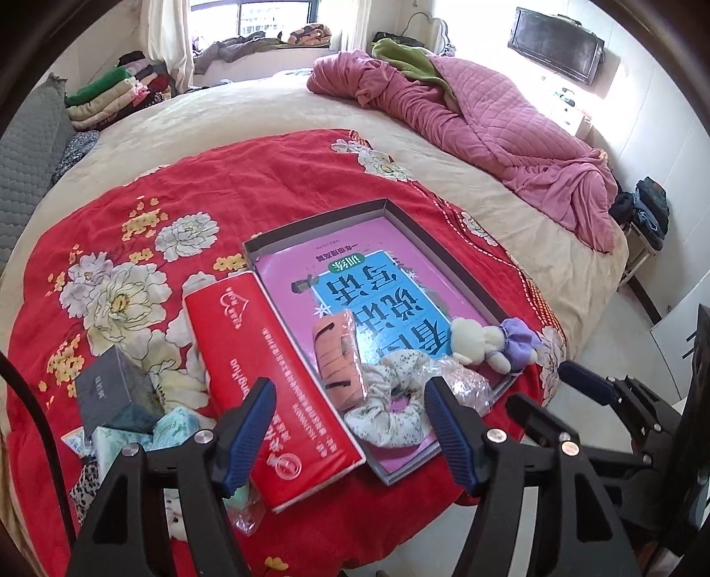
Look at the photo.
The surface at (198, 281) lies at a distance from the surface at (384, 290) of about 23.3 centimetres.
The surface at (198, 281) lies at roughly 30.1 centimetres from the camera.
Looking at the surface at (382, 412) and the surface at (384, 290), the camera sits closer to the surface at (382, 412).
Out of the surface at (179, 179) and the surface at (317, 386), the one further from the camera is the surface at (179, 179).
From the lens, the surface at (412, 174) is about 51.9 centimetres away.
The z-distance from the camera to the surface at (394, 189) is 43.9 centimetres.
The surface at (394, 189) and the surface at (179, 179) are 42.5 centimetres apart.
